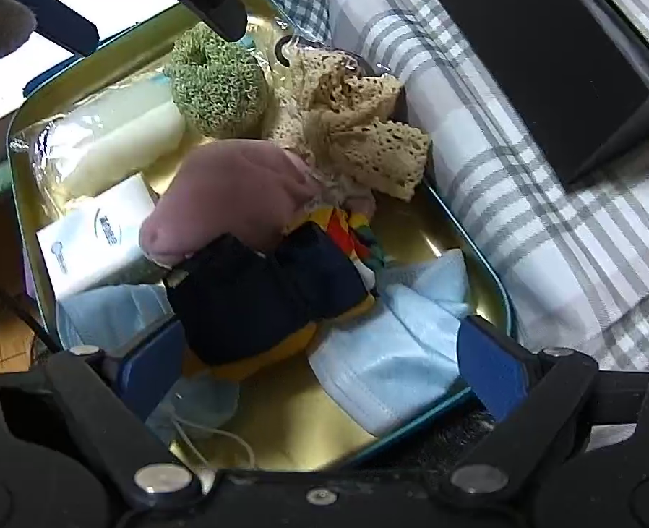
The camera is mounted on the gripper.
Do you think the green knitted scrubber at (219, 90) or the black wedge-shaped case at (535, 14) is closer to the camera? the black wedge-shaped case
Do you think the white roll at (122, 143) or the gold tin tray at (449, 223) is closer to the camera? the gold tin tray
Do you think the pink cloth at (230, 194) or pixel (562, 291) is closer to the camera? pixel (562, 291)
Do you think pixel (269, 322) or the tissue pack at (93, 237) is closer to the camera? pixel (269, 322)
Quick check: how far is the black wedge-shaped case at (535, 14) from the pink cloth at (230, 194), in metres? 0.151 metres
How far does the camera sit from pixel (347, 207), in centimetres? 24.8 centimetres
